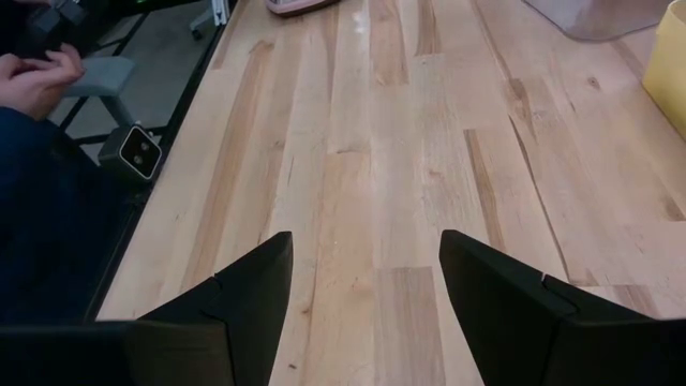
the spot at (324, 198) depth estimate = 312 mm
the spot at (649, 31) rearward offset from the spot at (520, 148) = 55 mm
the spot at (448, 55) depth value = 400 mm
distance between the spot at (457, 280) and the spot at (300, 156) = 272 mm
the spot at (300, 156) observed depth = 349 mm
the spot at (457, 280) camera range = 94 mm
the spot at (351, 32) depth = 471 mm
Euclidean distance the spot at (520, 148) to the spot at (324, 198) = 177 mm
